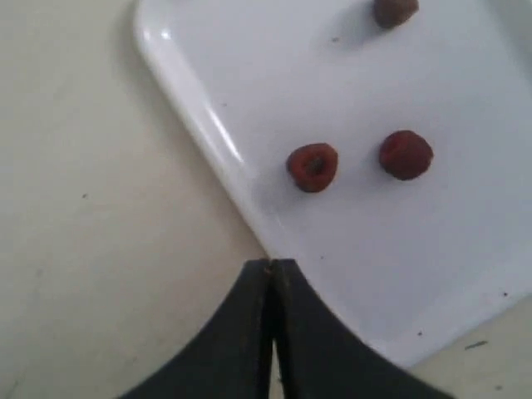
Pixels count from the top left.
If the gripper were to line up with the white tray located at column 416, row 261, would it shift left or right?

right

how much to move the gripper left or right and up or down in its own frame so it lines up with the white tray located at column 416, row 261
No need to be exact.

right: 0.09 m; down: 0.06 m

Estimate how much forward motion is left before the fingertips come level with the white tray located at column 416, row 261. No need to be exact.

0.11 m

